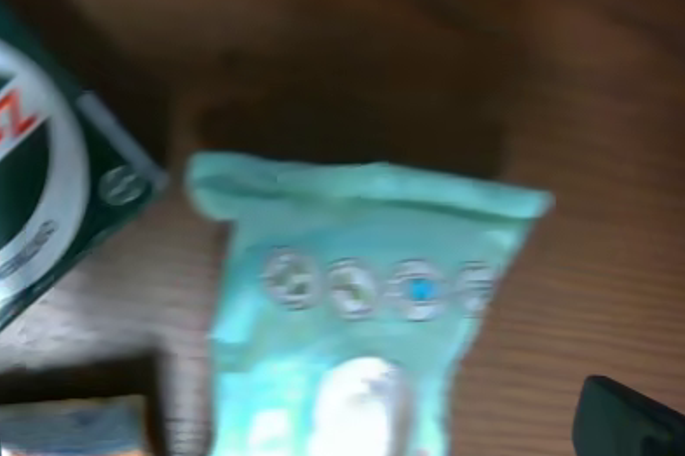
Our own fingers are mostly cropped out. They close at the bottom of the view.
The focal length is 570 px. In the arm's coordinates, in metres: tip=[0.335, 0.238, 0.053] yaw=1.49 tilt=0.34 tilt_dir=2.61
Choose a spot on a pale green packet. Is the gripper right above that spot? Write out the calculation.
Pale green packet: at (356, 359)
Where the gripper would land: (248, 369)
Error right in the image ≈ 0.025 m
Error up in the image ≈ 0.001 m
Image right, in the arm's axes = (cos(yaw), sin(yaw)) = (cos(1.49), sin(1.49)) = (0.081, 0.997)
Image up, in the arm's axes = (-sin(yaw), cos(yaw)) = (-0.997, 0.081)
Move = error right × image right + error up × image up = 0.025 × (0.081, 0.997) + 0.001 × (-0.997, 0.081) = (0.001, 0.025) m
Target = tip + move = (0.335, 0.238) + (0.001, 0.025) = (0.336, 0.263) m
Distance to move = √(0.001² + 0.025²) = 0.025 m
Lined up (within 0.02 m)? 0.025 ≥ 0.02, so no
